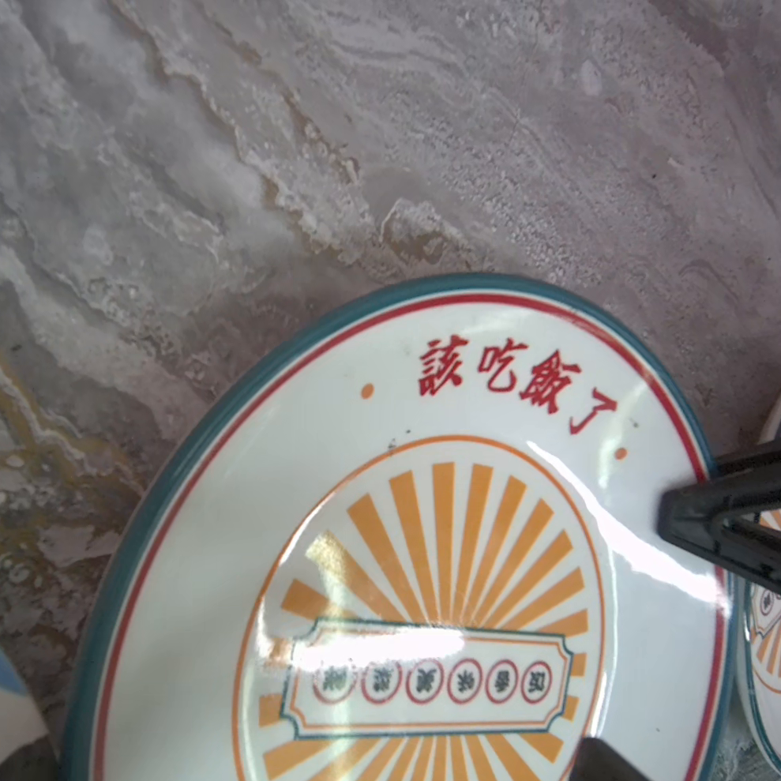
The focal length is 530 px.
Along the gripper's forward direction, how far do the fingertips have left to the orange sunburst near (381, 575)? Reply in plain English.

In the pointing direction, the distance still to close between the jaws and the orange sunburst near (381, 575) is 5.1cm.

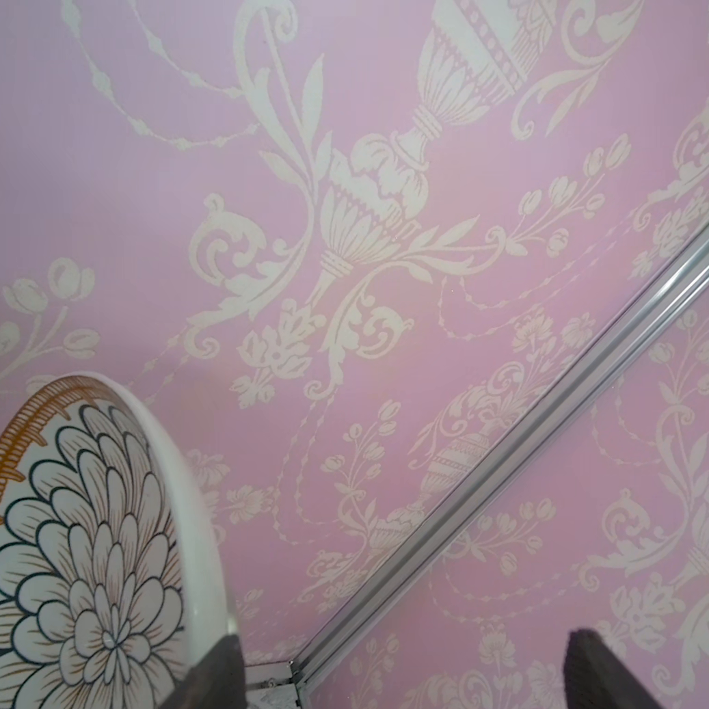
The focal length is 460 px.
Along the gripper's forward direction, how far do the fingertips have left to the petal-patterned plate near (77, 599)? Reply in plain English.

In the pointing direction, the distance still to close between the jaws and the petal-patterned plate near (77, 599) is 9.1cm.

